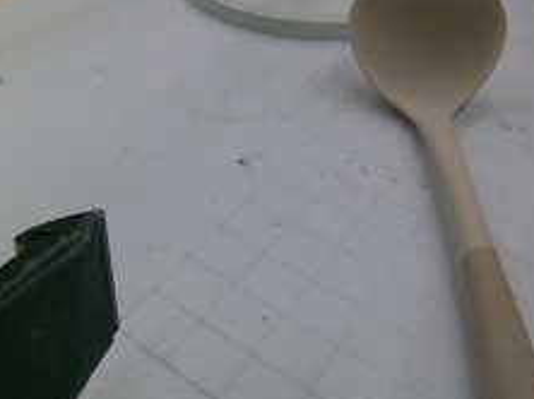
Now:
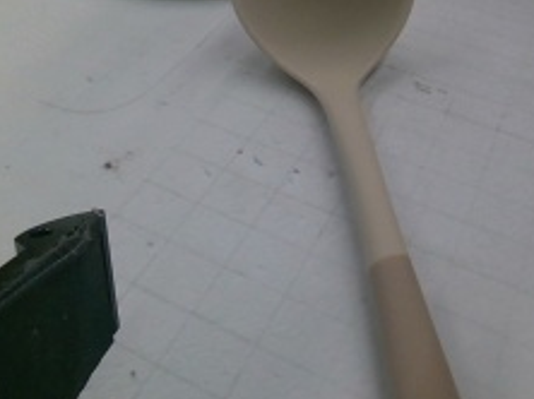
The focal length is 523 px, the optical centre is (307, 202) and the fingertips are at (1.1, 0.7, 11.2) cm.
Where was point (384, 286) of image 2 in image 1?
[475, 270]
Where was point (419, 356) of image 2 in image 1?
[503, 329]
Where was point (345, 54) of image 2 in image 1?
[440, 91]
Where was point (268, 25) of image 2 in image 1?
[378, 63]
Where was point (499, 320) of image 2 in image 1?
out of view
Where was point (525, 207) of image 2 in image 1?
out of view
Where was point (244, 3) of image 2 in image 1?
[360, 46]
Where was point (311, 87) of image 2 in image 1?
[410, 115]
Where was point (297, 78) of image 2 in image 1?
[398, 107]
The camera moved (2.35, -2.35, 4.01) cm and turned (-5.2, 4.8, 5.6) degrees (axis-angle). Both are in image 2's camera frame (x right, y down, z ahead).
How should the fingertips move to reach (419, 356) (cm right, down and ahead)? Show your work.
In image 1: (503, 329)
Lens distortion: small
With the camera's turn undone = (503, 329) rotated by (5.2, -4.8, -5.6) degrees = (460, 260)
Shift in y = 260 - 356 = -96 px
Pixels from centre = 260 - 202 = 58 px
Depth = (focal length * move down - pixels from centre * move ahead) / shift = (523 * (-2.35) - 58 * 4.01) / (-96) = (-1229.05 - 232.58) / (-96) = -1461.63 / (-96) = 15.2 cm
Right of the camera = (x - centre x) * depth / focal length = (419 - 307) * 15.2 / 523 = 3.3 cm
Down from the camera = (y - centre y) * depth / focal length = (356 - 202) * 15.2 / 523 = 4.5 cm
From the fingertips = (right, down, depth) - fingertips = (3.3, 4.5, 15.2) - (1.1, 0.7, 11.2) = (2.2, 3.8, 4.0) cm
Between the fingers? no
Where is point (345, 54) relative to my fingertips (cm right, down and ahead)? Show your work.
In image 1: (440, 91)
Lens distortion: small
With the camera's turn undone = (440, 91) rotated by (5.2, -4.8, -5.6) degrees = (383, 32)
Shift in x = 383 - 345 = 38 px
Pixels from centre = 383 - 307 = 76 px
Depth = (focal length * move right - pixels from centre * move ahead) / shift = (523 * 2.35 - 76 * 4.01) / 38 = (1229.05 - 304.76) / 38 = 924.29 / 38 = 24.3 cm
Right of the camera = (x - centre x) * depth / focal length = (345 - 307) * 24.3 / 523 = 1.8 cm
Down from the camera = (y - centre y) * depth / focal length = (54 - 202) * 24.3 / 523 = -6.9 cm
From the fingertips = (right, down, depth) - fingertips = (1.8, -6.9, 24.3) - (1.1, 0.7, 11.2) = (0.7, -7.6, 13.1) cm
Between the fingers? no
